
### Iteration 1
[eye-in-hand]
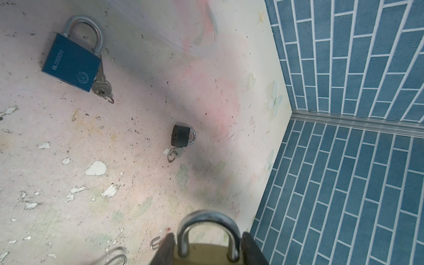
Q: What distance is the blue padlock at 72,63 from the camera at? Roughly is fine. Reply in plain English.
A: 16 cm.
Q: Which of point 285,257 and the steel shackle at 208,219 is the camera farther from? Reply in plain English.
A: That would be point 285,257.
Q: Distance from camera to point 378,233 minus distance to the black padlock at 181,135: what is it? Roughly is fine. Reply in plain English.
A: 26 cm more distance.
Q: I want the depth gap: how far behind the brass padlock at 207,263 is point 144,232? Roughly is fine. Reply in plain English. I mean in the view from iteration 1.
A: 20 cm.
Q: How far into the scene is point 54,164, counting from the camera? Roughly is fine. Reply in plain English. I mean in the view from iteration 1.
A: The depth is 17 cm.

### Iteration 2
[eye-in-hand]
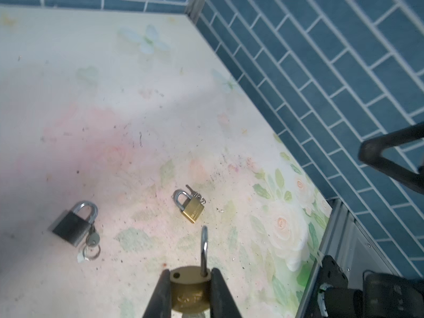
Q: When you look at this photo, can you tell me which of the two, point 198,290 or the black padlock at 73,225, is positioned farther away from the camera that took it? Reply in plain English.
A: I'd go with the black padlock at 73,225.
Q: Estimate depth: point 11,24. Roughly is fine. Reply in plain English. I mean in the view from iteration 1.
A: The camera is 14 cm from point 11,24.
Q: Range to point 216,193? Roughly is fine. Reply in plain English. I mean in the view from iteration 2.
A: Looks like 35 cm.
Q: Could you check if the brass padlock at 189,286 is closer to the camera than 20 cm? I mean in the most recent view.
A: yes
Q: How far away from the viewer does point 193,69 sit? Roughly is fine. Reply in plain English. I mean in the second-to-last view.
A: It's 30 cm away.
